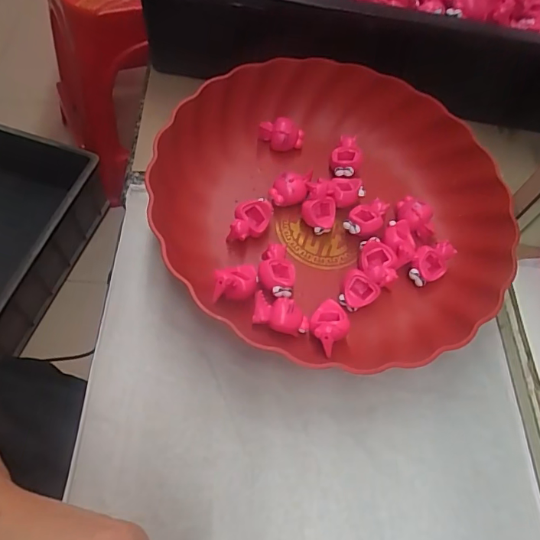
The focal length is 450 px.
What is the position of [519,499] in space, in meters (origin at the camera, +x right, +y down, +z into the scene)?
(0.146, 0.135, 0.264)

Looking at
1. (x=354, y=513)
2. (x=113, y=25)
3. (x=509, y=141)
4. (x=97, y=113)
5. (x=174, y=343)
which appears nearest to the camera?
(x=354, y=513)

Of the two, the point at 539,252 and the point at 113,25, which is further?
the point at 113,25

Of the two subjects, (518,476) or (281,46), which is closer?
(518,476)

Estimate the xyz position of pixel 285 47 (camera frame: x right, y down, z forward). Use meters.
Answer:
(0.012, -0.174, 0.352)

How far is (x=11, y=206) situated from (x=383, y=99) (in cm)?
111.7

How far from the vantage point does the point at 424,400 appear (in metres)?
0.29

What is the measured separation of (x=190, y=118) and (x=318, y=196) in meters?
0.11

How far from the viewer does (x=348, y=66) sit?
361mm

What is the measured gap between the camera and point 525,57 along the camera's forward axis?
0.36 metres

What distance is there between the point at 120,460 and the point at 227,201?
0.19 meters

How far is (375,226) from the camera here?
0.33 metres

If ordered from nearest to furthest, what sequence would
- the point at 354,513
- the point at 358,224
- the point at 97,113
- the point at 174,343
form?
1. the point at 354,513
2. the point at 174,343
3. the point at 358,224
4. the point at 97,113

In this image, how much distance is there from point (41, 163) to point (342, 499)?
1.12 m

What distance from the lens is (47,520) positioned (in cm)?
16.0

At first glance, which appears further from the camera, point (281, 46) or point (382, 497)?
point (281, 46)

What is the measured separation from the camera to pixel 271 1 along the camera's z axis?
32.7cm

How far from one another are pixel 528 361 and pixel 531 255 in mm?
84

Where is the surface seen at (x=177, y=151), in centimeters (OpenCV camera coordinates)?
(-6.5, -8.3, 31.6)

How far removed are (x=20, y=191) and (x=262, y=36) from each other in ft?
3.43

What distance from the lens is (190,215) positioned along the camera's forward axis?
0.33m

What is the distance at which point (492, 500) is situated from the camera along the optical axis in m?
0.26

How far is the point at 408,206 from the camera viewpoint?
0.34 metres
